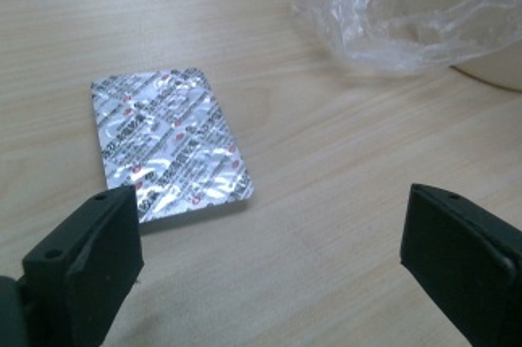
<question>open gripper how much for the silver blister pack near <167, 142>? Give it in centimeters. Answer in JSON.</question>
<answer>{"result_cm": 5.7}</answer>
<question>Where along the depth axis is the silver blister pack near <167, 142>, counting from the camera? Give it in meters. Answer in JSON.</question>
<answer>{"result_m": 0.156}</answer>
